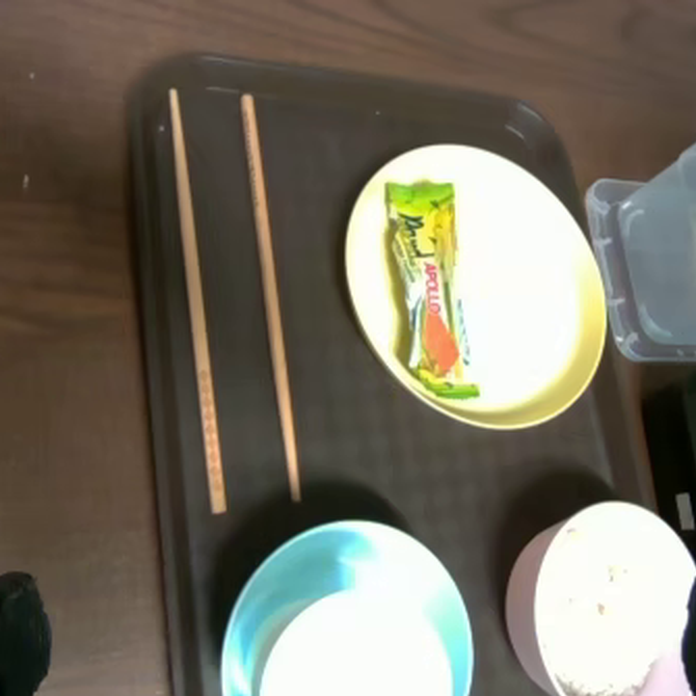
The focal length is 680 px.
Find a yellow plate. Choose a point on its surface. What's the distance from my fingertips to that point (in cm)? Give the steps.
Where the fingertips would meet: pixel (351, 615), depth ~ 9.5 cm
Yellow plate: pixel (528, 273), depth ~ 45.4 cm
Ahead = object depth - fingertip depth = 45.4 - 9.5 = 35.9 cm
Right of the fingertips ~ 11.5 cm
Down from the fingertips ~ -10.3 cm
Distance = sqrt(ahead**2 + right**2 + down**2) = sqrt(35.9**2 + 11.5**2 + (-10.3)**2) = 39.1 cm
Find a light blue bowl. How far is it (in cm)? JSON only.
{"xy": [343, 557], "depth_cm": 31.4}
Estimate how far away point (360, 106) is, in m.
0.436
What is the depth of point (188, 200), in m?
0.377
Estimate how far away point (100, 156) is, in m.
0.368
